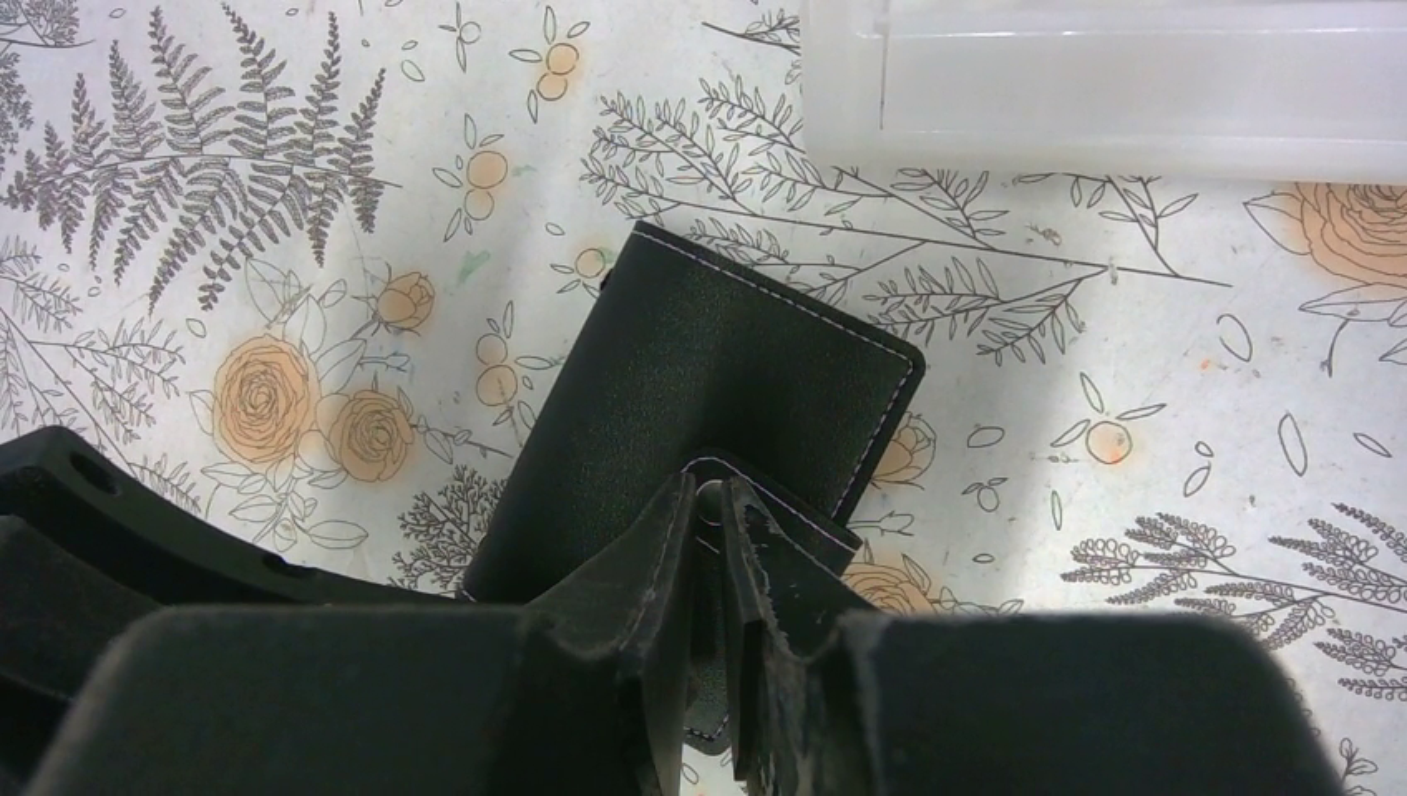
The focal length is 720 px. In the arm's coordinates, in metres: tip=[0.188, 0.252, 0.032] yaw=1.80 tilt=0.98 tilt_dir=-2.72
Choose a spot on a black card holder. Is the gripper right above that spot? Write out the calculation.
Black card holder: pixel (720, 364)
Going straight down, the gripper lands at: (710, 493)
Error right in the picture ~ 0.001 m
Error up in the picture ~ 0.029 m
Picture right, in the arm's axes = (cos(yaw), sin(yaw)) = (cos(1.80), sin(1.80)) = (-0.227, 0.974)
Picture up, in the arm's axes = (-sin(yaw), cos(yaw)) = (-0.974, -0.227)
Move = error right * picture right + error up * picture up = 0.001 * (-0.227, 0.974) + 0.029 * (-0.974, -0.227) = (-0.028, -0.006) m
Target = tip + move = (0.188, 0.252) + (-0.028, -0.006) = (0.160, 0.246) m
Distance to move = sqrt((-0.028)**2 + (-0.006)**2) = 0.029 m
Lined up (within 0.02 m)? 0.029 >= 0.02, so no
